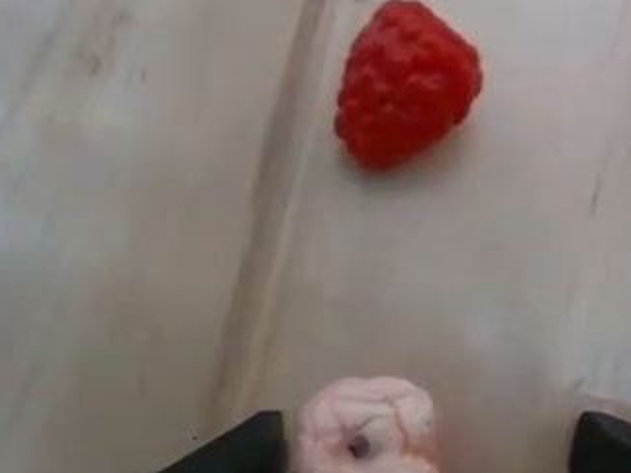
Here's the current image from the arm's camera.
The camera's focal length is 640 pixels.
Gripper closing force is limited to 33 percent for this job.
What forward advance puts the fingertips level with the raspberry at [406, 81], in mm? A rough figure will do. Answer in a sentence.
Answer: The forward distance from the fingertips along the tool axis to the raspberry at [406, 81] is 19 mm.
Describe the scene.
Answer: A red raspberry sits on a pale, worn wooden-looking surface with a groove running along it. Near the bottom edge is a pale pink, wrinkled, roundish object with a small dark spot. Dark gripper fingertips show at the bottom, one on either side of the pink object.
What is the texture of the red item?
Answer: Bumpy, with small rounded lobes
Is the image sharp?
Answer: No, the image is somewhat soft and blurry.
Is the gripper lined up with the raspberry at [406, 81] to within 30 mm? (yes/no)
Answer: No
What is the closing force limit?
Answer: The gripper's closing force is limited to 33 percent.
